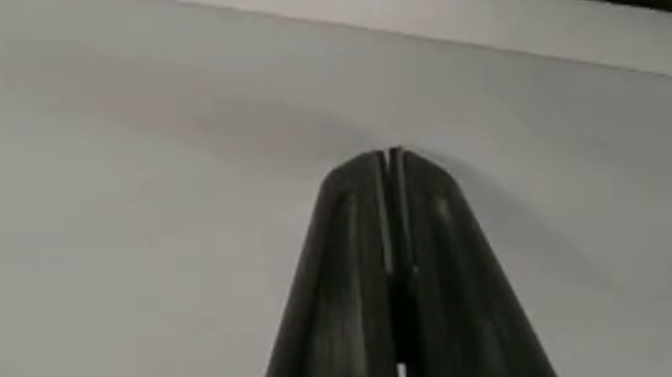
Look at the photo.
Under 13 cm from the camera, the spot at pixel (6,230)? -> no
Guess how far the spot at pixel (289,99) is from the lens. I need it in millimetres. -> 177 mm
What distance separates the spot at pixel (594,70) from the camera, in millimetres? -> 152 mm
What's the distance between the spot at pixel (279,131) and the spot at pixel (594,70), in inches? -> 2.8 in
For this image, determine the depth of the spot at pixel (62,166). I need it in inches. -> 8.5 in
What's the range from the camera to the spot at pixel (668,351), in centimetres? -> 23.6 cm
